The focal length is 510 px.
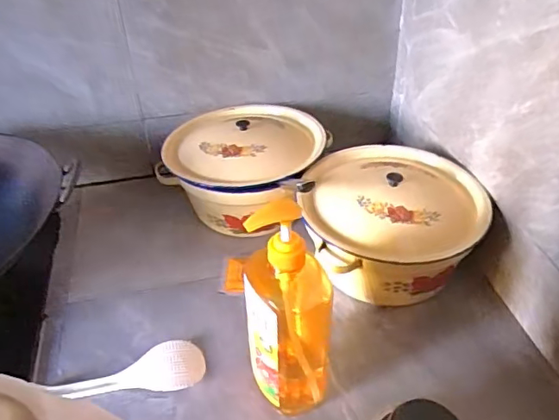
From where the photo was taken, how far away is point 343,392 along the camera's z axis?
23.63 inches

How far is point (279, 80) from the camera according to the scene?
851 mm

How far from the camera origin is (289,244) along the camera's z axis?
1.547 ft

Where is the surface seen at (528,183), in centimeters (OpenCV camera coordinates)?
(29.5, -3.2, 60.4)

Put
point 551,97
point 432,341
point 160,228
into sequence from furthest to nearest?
point 160,228 > point 432,341 > point 551,97

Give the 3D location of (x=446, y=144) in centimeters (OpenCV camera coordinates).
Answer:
(24.8, -9.8, 75.9)

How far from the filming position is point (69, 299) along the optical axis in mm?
692

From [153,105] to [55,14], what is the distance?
0.619 feet

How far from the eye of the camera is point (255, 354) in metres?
0.567

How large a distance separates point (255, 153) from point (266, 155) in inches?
0.60

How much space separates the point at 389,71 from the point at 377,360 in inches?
19.38

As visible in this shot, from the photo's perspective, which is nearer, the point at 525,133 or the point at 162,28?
the point at 525,133

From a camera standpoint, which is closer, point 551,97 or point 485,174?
point 551,97

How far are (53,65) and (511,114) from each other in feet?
2.090

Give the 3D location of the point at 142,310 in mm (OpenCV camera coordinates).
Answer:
(-181, 132, 684)

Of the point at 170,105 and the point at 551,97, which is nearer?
the point at 551,97

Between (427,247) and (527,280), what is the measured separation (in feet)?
0.496

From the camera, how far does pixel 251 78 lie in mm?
839

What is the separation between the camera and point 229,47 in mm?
795

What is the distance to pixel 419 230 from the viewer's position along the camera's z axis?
0.630 meters

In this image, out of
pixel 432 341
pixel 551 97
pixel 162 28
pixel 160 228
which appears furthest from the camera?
pixel 160 228

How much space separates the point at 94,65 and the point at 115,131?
114 mm

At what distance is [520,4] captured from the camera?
1.864 feet
